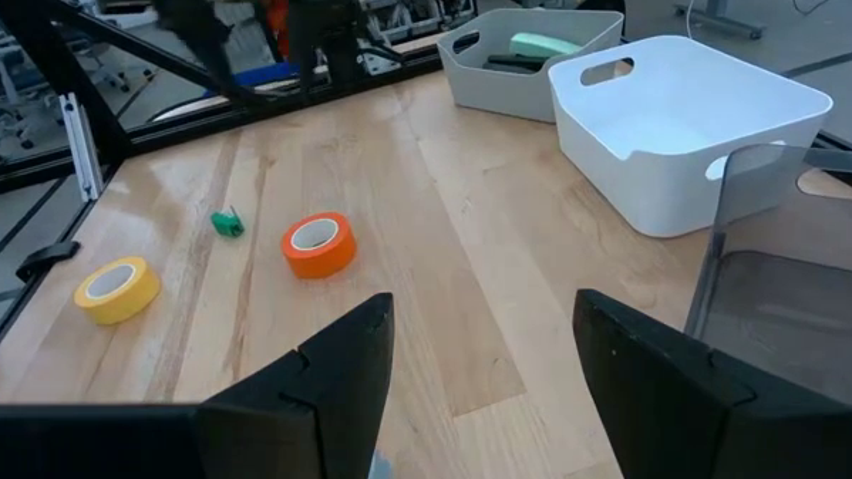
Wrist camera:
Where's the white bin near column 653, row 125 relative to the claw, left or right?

Easy: right.

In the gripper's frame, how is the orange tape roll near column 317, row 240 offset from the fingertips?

Move the gripper 0.117 m left, 0.098 m down and 0.282 m forward.

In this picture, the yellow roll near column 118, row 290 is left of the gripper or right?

Looks like left.

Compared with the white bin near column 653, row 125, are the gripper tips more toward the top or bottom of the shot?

The gripper tips are nearer the bottom of the shot than the white bin near column 653, row 125.

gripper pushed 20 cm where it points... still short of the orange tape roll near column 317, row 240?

Yes.

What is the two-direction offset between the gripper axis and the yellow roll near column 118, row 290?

Aligning the claw with the yellow roll near column 118, row 290 in the gripper frame takes 0.284 m left and 0.131 m down.

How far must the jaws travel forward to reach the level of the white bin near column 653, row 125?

0.382 m forward.

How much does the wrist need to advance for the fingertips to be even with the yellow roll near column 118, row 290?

Estimated 0.250 m.

